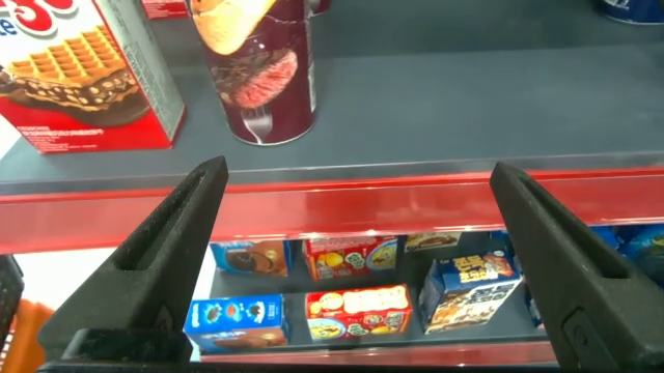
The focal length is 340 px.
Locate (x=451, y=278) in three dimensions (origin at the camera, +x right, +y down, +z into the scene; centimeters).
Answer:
(14.3, 10.4, 40.2)

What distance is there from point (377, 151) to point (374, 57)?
0.112 metres

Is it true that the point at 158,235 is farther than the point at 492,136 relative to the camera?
No

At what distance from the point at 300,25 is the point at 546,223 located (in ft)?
0.484

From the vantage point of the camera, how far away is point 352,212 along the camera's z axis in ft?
0.702

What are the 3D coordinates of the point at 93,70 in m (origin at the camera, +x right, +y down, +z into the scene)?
(-0.128, -0.065, 0.181)

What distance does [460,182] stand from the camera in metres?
0.208

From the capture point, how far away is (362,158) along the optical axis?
212 mm

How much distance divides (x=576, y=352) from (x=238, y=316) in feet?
1.375

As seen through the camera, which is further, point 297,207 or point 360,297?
point 360,297

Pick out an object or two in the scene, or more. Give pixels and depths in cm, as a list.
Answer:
- maroon can [259,67]: 18.3 cm
- wafer box [89,72]: 18.1 cm

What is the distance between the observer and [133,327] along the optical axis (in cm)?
6.8

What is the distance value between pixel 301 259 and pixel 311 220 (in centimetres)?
36.0

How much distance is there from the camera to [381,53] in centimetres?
28.9

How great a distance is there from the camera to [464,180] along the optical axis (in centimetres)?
20.7

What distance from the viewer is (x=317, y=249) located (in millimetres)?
501

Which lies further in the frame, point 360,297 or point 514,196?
point 360,297

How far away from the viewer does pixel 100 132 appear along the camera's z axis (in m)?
0.212
